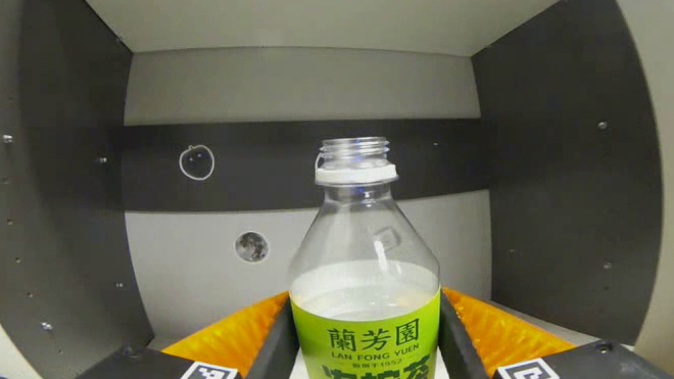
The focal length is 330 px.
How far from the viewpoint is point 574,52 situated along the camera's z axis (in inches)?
9.41

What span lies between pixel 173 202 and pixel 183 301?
0.472ft

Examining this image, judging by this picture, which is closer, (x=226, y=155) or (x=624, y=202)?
(x=624, y=202)

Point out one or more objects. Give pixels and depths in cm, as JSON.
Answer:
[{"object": "bottle", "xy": [366, 339], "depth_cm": 10.6}]

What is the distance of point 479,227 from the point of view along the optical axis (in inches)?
16.94

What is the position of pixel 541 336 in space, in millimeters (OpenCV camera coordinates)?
(68, 62, 87)

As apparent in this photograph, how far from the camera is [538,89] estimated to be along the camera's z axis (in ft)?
1.004

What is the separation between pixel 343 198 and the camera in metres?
0.122

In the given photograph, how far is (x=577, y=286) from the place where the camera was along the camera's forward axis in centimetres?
27.6

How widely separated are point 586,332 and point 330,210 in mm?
353

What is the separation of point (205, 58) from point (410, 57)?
274 millimetres

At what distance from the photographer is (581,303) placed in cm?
26.7

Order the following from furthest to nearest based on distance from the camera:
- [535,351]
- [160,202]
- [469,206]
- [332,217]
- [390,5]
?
[469,206]
[160,202]
[390,5]
[332,217]
[535,351]

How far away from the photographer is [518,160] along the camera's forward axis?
365 mm

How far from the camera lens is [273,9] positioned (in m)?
0.282

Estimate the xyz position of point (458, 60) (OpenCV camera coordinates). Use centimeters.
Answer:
(17.7, -21.0, 41.8)

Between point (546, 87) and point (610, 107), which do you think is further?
point (546, 87)

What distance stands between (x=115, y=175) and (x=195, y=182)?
0.333 ft
